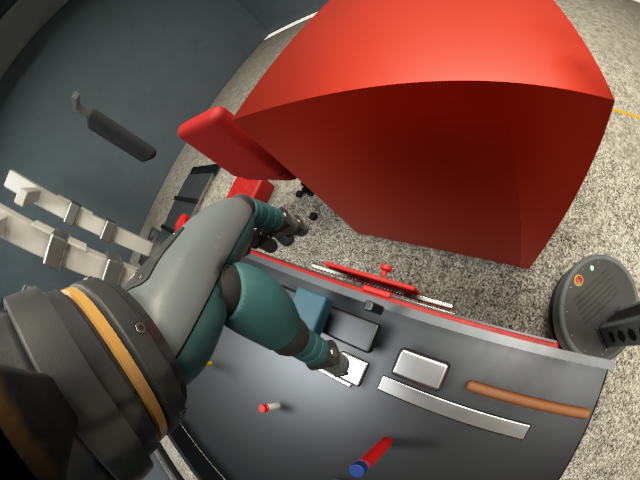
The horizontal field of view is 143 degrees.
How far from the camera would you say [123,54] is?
280.7 cm

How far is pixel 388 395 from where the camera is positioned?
1.226ft

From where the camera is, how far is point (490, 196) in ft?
2.01

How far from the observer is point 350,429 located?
1.239ft

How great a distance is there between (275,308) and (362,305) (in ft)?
1.28

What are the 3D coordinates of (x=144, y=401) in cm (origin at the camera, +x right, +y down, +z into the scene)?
(-4.4, 4.1, 4.4)

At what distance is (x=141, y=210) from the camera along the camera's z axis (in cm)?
398.5

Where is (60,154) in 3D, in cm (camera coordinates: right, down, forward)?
(-432.3, -142.4, 250.1)

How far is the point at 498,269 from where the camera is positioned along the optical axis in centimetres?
102.0

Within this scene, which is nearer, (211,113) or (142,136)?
(211,113)

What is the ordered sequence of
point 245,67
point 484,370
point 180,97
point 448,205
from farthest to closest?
point 245,67 → point 180,97 → point 448,205 → point 484,370

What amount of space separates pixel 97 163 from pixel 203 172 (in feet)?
7.71

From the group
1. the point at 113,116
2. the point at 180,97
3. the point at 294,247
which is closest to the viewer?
the point at 294,247

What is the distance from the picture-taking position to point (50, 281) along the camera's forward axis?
2639mm

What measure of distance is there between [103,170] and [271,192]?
366.6 centimetres

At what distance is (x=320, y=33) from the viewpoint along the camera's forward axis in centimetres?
73.2

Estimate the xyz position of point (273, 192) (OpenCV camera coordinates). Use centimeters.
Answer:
(-39.5, -40.4, 212.5)

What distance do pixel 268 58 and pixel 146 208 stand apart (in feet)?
12.10

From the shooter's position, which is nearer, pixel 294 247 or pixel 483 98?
pixel 483 98

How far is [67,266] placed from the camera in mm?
1429

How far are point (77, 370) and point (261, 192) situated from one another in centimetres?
207.1

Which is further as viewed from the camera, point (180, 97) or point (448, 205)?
point (180, 97)

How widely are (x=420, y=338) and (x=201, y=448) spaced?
0.71 m
